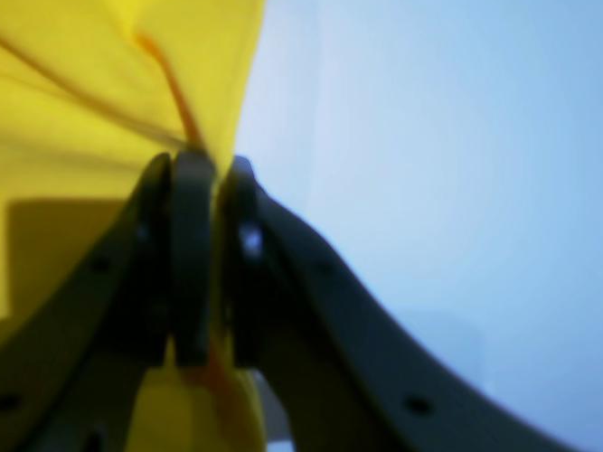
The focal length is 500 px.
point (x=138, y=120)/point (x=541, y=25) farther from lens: Point (x=541, y=25).
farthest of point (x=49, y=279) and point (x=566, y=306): Point (x=566, y=306).
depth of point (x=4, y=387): 5.3 cm.
